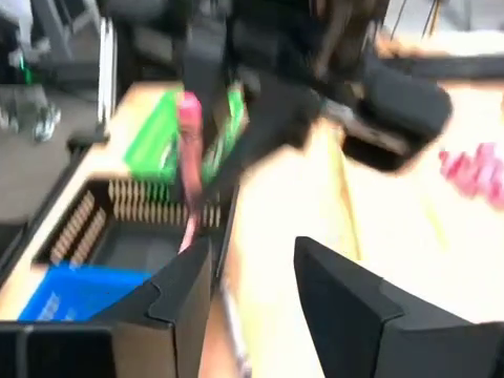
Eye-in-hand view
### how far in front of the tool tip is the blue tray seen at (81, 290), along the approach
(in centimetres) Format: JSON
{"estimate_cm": 12.4}

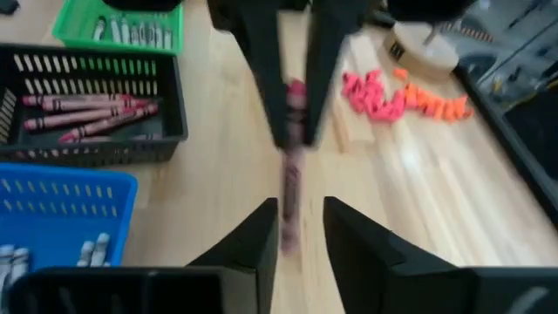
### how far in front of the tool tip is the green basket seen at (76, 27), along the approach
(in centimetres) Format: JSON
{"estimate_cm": 22.3}

